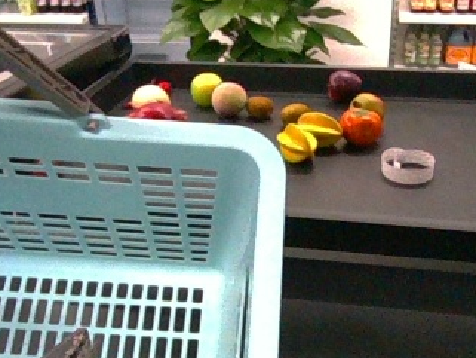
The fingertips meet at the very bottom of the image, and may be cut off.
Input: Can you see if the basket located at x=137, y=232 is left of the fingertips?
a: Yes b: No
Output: a
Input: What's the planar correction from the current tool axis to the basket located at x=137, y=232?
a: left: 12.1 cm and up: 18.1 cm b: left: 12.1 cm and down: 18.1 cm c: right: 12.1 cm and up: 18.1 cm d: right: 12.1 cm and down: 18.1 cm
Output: b
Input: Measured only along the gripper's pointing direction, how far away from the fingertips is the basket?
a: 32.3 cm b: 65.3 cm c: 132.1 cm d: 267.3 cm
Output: a
